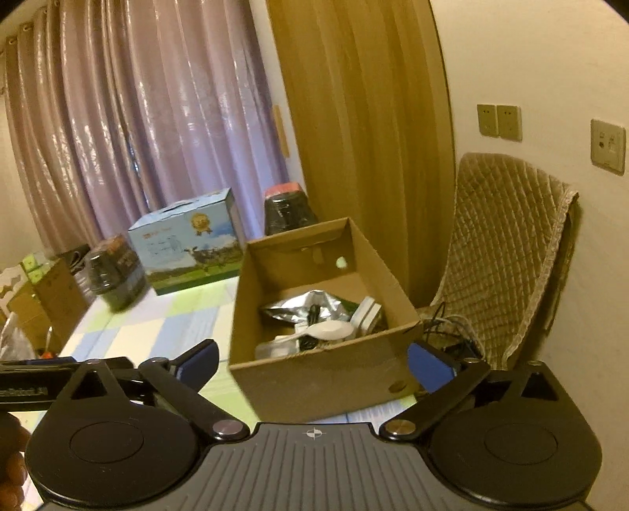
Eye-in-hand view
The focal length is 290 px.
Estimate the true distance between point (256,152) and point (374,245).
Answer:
Around 87.9 centimeters
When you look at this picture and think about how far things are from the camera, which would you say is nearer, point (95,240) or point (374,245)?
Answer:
Point (374,245)
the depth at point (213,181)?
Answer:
Around 147.1 centimeters
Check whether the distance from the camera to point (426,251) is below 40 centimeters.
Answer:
No
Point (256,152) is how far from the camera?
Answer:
Around 142.4 centimeters
